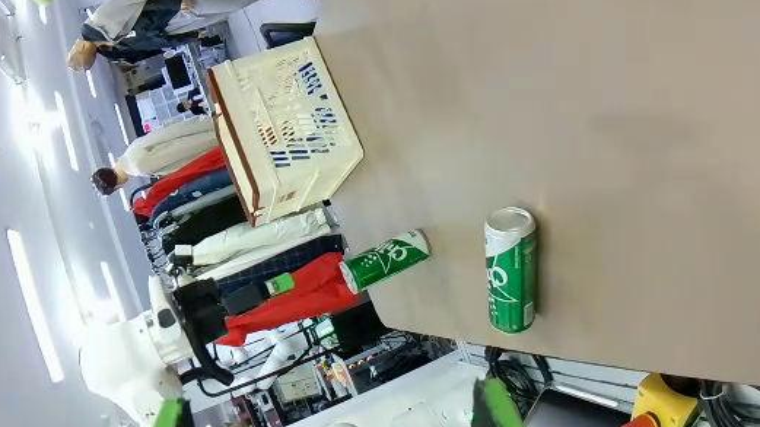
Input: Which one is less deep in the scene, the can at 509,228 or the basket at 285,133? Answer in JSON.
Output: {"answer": "can"}
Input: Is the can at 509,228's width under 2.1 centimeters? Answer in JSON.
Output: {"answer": false}
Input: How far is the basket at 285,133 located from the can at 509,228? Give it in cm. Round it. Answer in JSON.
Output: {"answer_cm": 48}
